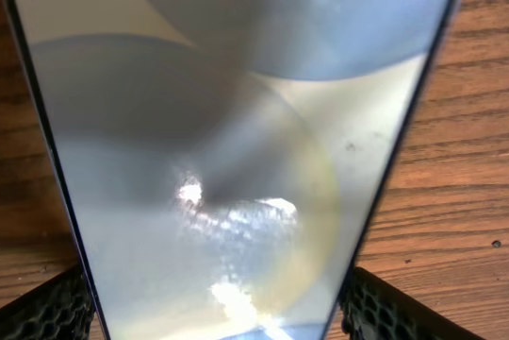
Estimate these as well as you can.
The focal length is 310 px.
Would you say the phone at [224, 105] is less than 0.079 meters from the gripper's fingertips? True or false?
True.
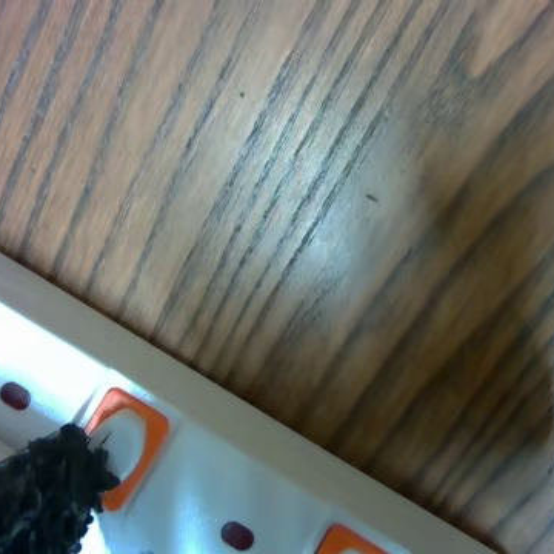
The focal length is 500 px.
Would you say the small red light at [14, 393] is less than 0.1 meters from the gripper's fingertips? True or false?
True.
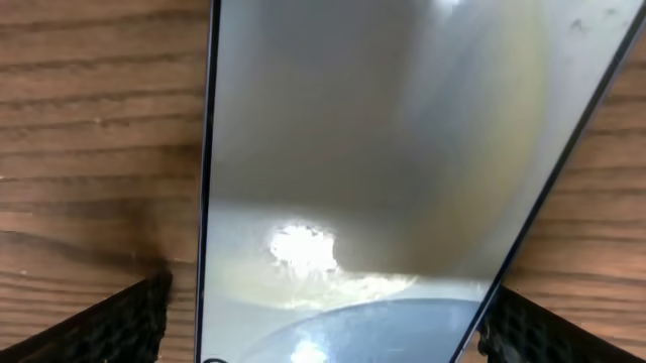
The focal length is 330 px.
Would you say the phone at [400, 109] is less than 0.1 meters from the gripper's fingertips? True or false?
True.
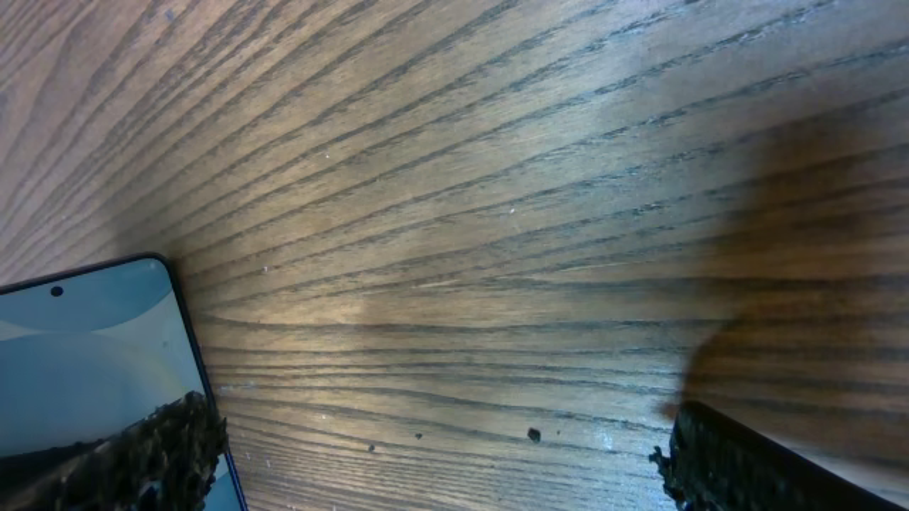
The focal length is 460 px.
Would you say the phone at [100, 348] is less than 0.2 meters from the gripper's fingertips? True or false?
True.
